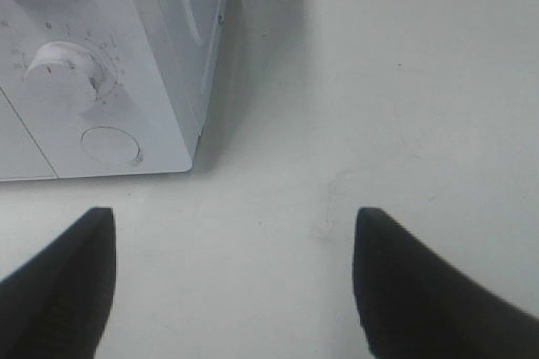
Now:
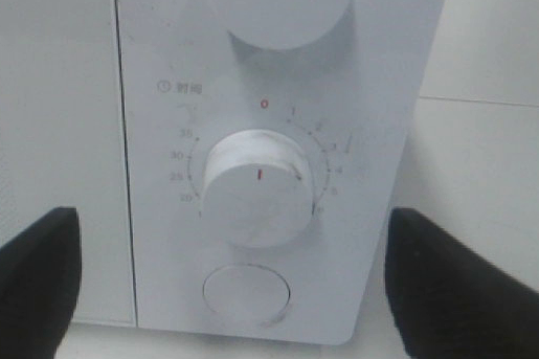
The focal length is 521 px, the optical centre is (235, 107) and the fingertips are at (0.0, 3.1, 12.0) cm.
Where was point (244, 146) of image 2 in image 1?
[41, 54]
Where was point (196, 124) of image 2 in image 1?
[16, 45]
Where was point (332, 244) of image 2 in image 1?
[141, 105]
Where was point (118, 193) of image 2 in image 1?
out of view
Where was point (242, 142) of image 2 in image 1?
[42, 52]
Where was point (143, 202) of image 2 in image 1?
[16, 98]
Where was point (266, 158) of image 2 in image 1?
[50, 59]
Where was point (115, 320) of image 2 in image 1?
[42, 176]
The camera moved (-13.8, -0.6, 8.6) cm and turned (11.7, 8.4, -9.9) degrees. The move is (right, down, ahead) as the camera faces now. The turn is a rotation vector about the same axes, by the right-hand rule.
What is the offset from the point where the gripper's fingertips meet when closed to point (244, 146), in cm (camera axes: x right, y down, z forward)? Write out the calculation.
In image 1: (41, 54)
Lens distortion: small
Without the rotation = (41, 54) rotated by (-11.7, -8.4, 9.9) degrees = (-46, 119)
Disparity in x = -46 - 244 = -290 px
Pixels from centre = -46 - 235 = -281 px
Depth = (focal length * move right - pixels from centre * move ahead) / disparity = (521 * (-13.8) - (-281) * 8.6) / (-290) = (-7189.8 - (-2416.6)) / (-290) = -4773.2 / (-290) = 16.5 cm
Right of the camera = (x - centre x) * depth / focal length = (244 - 235) * 16.5 / 521 = 0.3 cm
Down from the camera = (y - centre y) * depth / focal length = (146 - 107) * 16.5 / 521 = 1.2 cm
Offset = (right, down, depth) - fingertips = (0.3, 1.2, 16.5) - (0.0, 3.1, 12.0) = (0.3, -1.9, 4.5) cm
If I closed now, would that point be between the fingertips? no
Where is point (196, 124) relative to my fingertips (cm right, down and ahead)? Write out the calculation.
In image 1: (16, 45)
Lens distortion: small
Without the rotation = (16, 45) rotated by (-11.7, -8.4, 9.9) degrees = (-71, 105)
Disparity in x = -71 - 196 = -267 px
Pixels from centre = -71 - 235 = -306 px
Depth = (focal length * move right - pixels from centre * move ahead) / disparity = (521 * (-13.8) - (-306) * 8.6) / (-267) = (-7189.8 - (-2631.6)) / (-267) = -4558.2 / (-267) = 17.1 cm
Right of the camera = (x - centre x) * depth / focal length = (196 - 235) * 17.1 / 521 = -1.3 cm
Down from the camera = (y - centre y) * depth / focal length = (124 - 107) * 17.1 / 521 = 0.6 cm
Offset = (right, down, depth) - fingertips = (-1.3, 0.6, 17.1) - (0.0, 3.1, 12.0) = (-1.3, -2.5, 5.1) cm
If I closed now, would that point be between the fingertips? no
